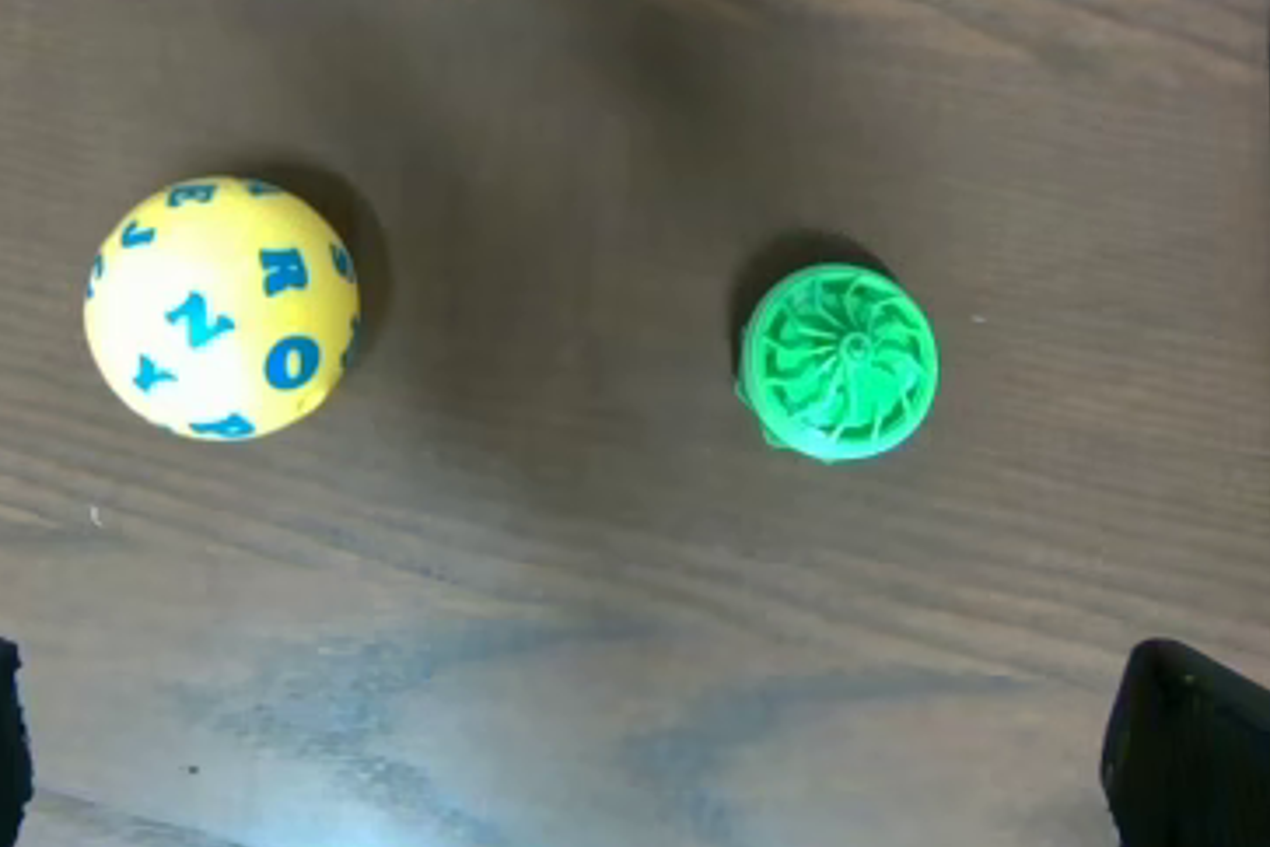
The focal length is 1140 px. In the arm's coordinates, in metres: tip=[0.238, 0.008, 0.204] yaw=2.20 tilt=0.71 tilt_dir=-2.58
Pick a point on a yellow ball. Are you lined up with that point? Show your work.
Yellow ball: pixel (218, 295)
Spot straight below the gripper: (498, 624)
Offset right in the picture ≈ -0.064 m
Offset up in the picture ≈ 0.073 m
Picture right, in the arm's axes = (cos(yaw), sin(yaw)) = (cos(2.20), sin(2.20)) = (-0.589, 0.808)
Picture up, in the arm's axes = (-sin(yaw), cos(yaw)) = (-0.808, -0.589)
Move = offset right × picture right + offset up × picture up = -0.064 × (-0.589, 0.808) + 0.073 × (-0.808, -0.589) = (-0.021, -0.095) m
Goal = tip + move = (0.238, 0.008) + (-0.021, -0.095) = (0.217, -0.087) m
Distance to move = √((-0.021)² + (-0.095)²) = 0.097 m
Lined up (within 0.02 m)? 0.097 ≥ 0.02, so no
